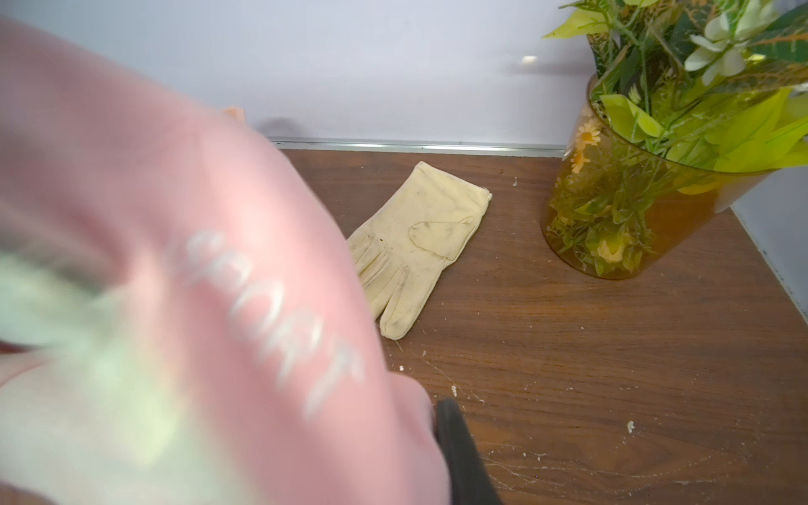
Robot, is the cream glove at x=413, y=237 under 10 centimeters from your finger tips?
no
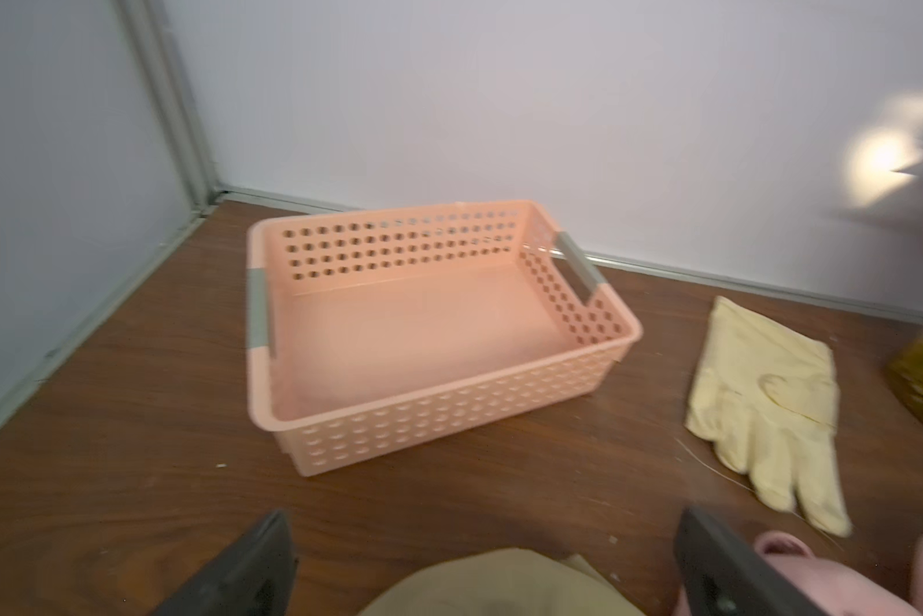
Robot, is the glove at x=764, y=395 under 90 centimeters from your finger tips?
yes
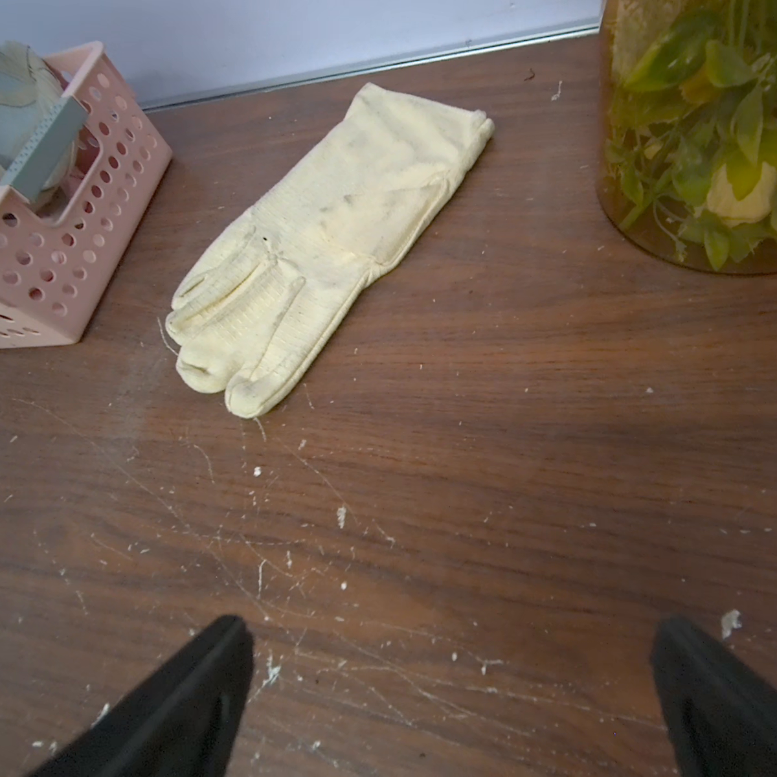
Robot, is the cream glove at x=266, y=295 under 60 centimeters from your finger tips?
yes
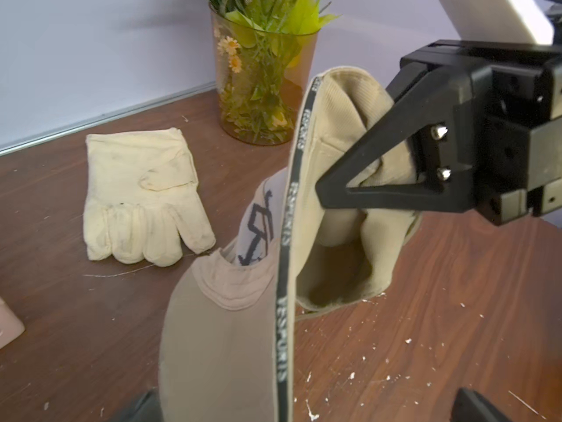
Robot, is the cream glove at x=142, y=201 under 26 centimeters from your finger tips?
no
